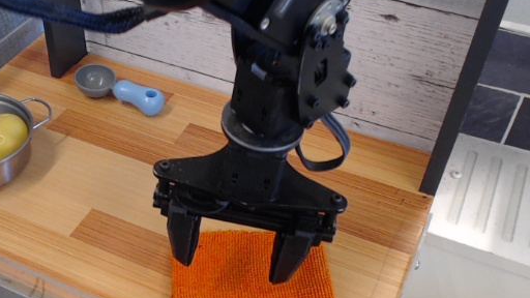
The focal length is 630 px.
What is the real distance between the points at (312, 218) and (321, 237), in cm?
1.6
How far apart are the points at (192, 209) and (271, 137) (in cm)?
7.3
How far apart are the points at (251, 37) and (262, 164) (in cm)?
6.0
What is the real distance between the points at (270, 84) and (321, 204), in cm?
8.5
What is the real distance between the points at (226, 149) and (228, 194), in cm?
3.4
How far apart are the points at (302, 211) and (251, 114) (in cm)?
7.4
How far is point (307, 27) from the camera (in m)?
0.237
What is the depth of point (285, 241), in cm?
34.2
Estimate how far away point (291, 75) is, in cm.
26.7
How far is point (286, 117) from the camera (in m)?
0.283
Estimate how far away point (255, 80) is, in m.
0.275
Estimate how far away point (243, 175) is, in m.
0.313
